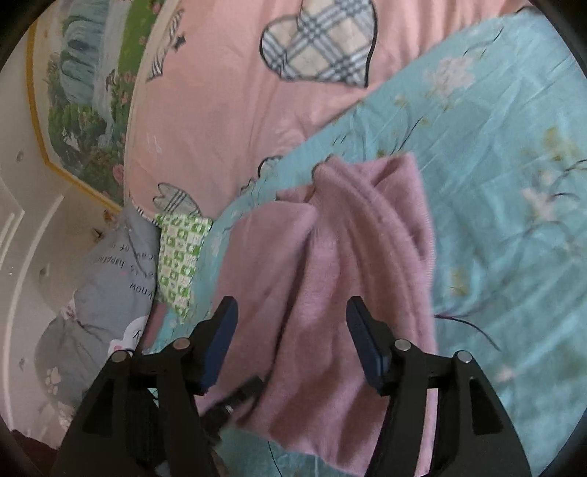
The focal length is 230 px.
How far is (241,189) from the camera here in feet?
1.663

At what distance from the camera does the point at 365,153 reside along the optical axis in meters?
0.235

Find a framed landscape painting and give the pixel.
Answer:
(88, 92)

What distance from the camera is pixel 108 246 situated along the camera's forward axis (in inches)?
26.66

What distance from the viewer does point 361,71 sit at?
24.1 cm

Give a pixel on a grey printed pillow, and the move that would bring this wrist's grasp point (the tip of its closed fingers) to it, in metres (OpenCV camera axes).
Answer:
[103, 279], offset (-0.662, 0.087, 0.456)

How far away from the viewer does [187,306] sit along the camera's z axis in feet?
2.074

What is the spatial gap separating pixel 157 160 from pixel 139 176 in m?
0.143

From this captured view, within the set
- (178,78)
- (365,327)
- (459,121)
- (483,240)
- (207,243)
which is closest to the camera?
(365,327)

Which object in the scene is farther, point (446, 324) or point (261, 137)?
point (261, 137)

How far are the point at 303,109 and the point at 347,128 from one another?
0.096 meters

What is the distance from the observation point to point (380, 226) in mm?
162

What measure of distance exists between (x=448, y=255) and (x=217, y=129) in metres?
0.401

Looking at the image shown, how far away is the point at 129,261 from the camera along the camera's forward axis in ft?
2.151

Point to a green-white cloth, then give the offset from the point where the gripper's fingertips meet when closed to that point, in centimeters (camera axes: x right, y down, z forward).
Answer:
(180,257), offset (-34.8, 0.5, 52.0)

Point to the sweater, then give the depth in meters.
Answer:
(330,294), 0.186 meters

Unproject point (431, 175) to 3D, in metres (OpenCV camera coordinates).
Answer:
(0.116, -0.057, 0.156)

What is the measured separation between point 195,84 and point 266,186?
0.754 feet

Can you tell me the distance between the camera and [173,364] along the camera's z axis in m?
0.066

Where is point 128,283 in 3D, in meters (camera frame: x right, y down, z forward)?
(-0.554, 0.133, 0.619)

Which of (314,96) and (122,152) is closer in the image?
(314,96)
